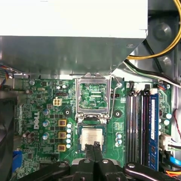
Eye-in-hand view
| depth of the cpu at pixel x=91, y=137 | 8.5 inches |
| camera-to-pixel x=98, y=67 distance | 6.6 inches |
| pixel x=171, y=149 depth from viewpoint | 7.8 inches |
| pixel x=161, y=37 camera range | 9.6 inches |
| pixel x=27, y=135 distance from lens | 8.3 inches |
